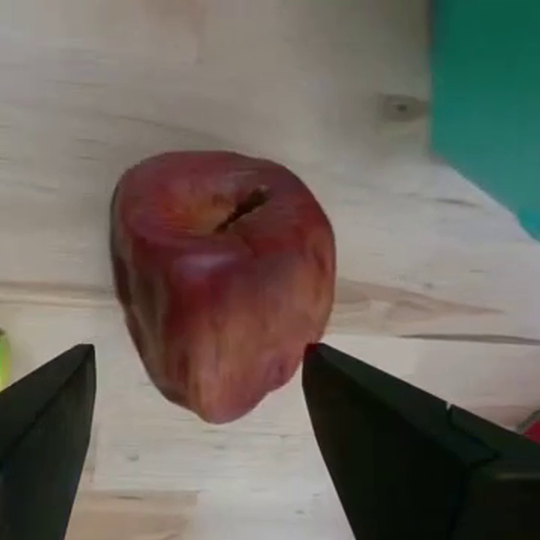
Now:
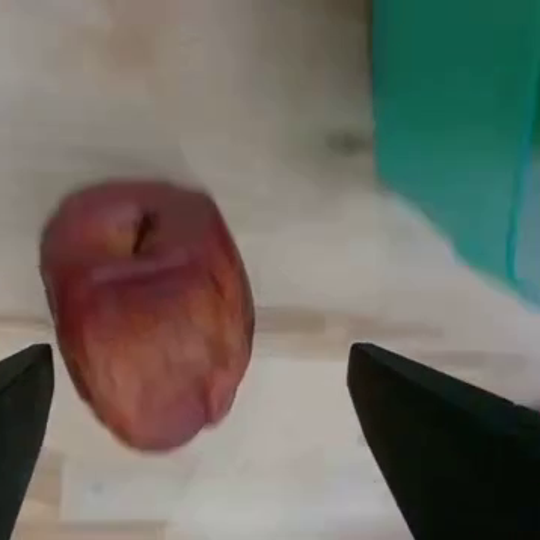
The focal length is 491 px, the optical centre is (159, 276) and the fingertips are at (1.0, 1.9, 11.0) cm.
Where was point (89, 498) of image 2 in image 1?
[123, 466]
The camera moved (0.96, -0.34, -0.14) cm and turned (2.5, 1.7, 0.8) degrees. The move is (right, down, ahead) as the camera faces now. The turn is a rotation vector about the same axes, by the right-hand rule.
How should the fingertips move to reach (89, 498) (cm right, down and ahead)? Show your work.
Match in image 1: (123, 466)
Lens distortion: small
Corrected for the turn = (123, 466) rotated by (-2.5, -1.7, -0.8) degrees = (110, 492)
Shift in x = 110 − 89 = 21 px
Pixels from centre = 110 − 159 = -49 px
Depth = (focal length × move right − pixels from centre × move ahead) ÷ shift = (491 × 0.96 − (-49) × (-0.14)) ÷ 21 = (471.36 − 6.86) ÷ 21 = 464.5 ÷ 21 = 22.1 cm
Right of the camera = (x − centre x) × depth ÷ focal length = (89 − 159) × 22.1 ÷ 491 = -3.2 cm
Down from the camera = (y − centre y) × depth ÷ focal length = (498 − 276) × 22.1 ÷ 491 = 10.0 cm
From the fingertips = (right, down, depth) − fingertips = (-3.2, 10.0, 22.1) − (1.0, 1.9, 11.0) = (-4.2, 8.1, 11.1) cm
If I closed now, would that point be between the fingertips? no
